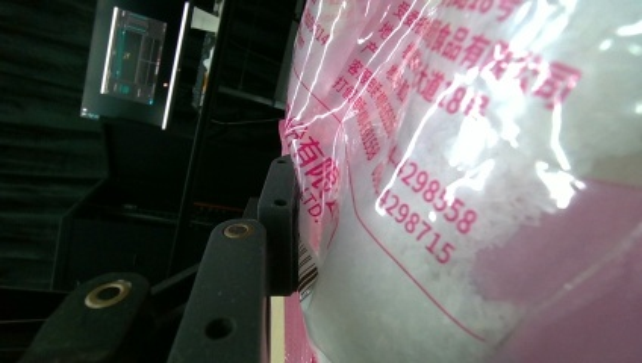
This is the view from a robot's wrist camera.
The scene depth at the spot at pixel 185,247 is 1.3 m.
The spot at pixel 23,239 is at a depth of 1.6 m.
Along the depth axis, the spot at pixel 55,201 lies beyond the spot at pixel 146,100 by 0.2 m.
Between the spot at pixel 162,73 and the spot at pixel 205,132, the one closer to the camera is the spot at pixel 205,132.
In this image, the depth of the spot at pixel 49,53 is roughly 1.4 m.
